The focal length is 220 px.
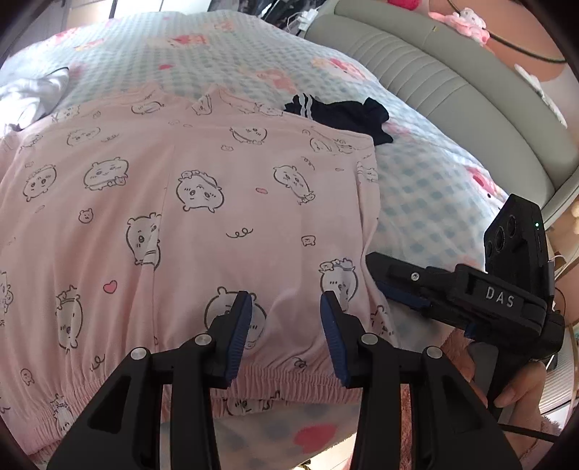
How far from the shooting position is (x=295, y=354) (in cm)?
12.2

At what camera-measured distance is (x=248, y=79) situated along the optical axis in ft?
1.16

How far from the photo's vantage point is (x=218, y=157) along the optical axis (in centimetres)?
18.5

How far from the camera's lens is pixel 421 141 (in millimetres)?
348

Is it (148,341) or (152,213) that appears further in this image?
(152,213)

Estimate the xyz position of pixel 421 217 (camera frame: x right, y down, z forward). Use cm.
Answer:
(17.7, -2.9, 24.7)

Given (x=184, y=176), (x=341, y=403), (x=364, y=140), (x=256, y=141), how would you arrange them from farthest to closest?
(x=364, y=140)
(x=256, y=141)
(x=184, y=176)
(x=341, y=403)

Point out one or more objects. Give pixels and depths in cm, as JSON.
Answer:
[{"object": "pink pajamas", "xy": [203, 217], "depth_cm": 14.6}, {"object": "pink garment", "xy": [188, 203], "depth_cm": 14.8}, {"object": "bed", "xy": [427, 188], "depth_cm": 26.5}]

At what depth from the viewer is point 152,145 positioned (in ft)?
0.54

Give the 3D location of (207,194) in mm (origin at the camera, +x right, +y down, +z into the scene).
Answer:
(-57, -34, 157)

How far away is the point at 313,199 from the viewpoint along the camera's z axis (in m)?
0.19

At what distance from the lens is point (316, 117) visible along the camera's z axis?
0.34 meters

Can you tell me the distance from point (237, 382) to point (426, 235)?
251 mm

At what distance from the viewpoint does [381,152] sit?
319 millimetres

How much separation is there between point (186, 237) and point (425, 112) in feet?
2.61

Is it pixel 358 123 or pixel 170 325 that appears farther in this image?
pixel 358 123

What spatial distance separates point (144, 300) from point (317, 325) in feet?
0.35

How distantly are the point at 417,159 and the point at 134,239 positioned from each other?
375 mm
